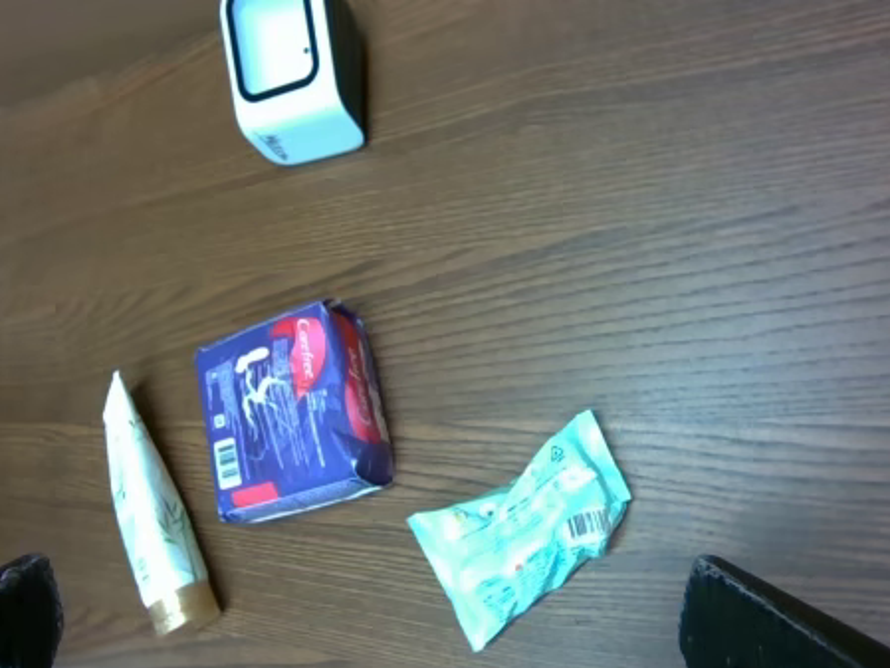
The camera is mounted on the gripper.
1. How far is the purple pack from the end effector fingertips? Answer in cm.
33.2
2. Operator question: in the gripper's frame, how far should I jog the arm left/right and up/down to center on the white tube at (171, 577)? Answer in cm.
left by 14.5 / down by 27.4
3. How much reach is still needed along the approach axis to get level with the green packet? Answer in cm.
22.4
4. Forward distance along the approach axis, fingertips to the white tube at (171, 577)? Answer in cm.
28.7
